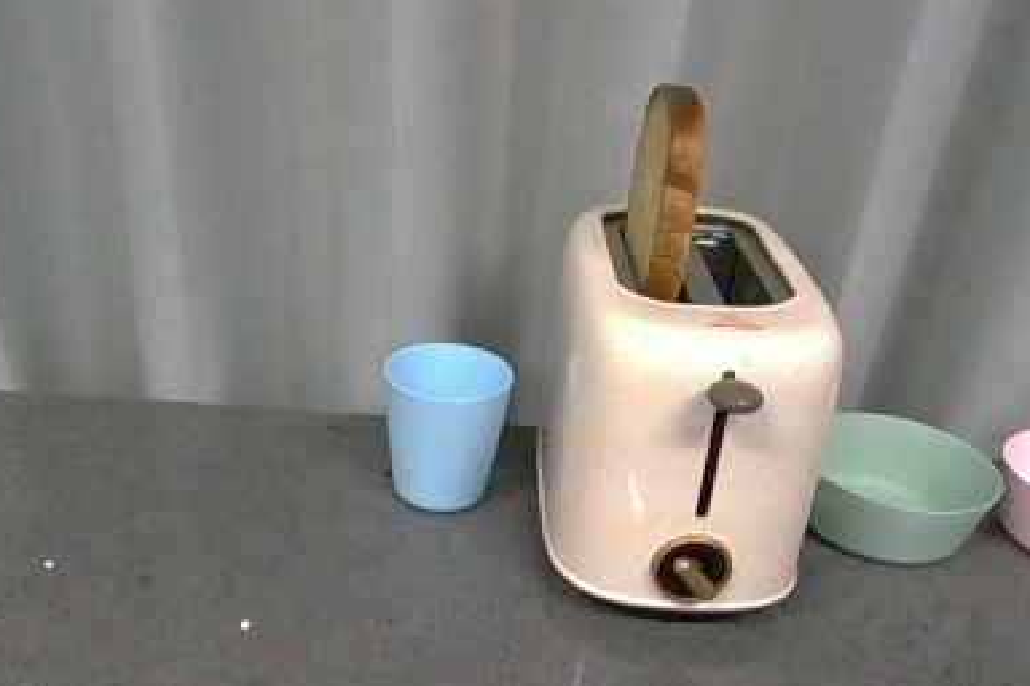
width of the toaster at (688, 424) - 14 cm
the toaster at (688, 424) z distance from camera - 50 cm
